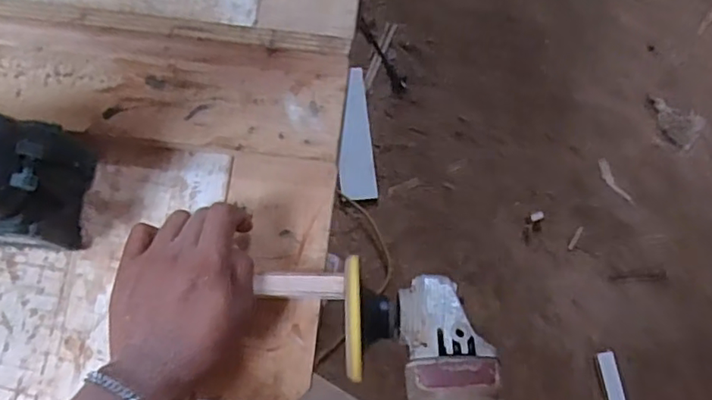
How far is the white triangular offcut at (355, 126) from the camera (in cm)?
133.0
